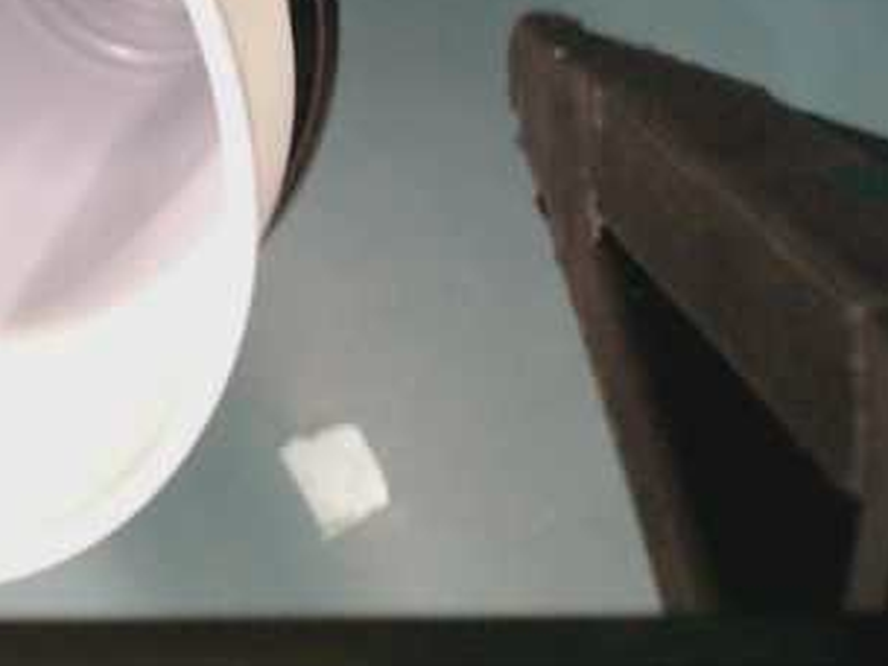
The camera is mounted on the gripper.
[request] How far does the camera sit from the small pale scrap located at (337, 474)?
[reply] 10.4 inches
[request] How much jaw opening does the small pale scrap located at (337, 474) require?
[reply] 0.5 inches
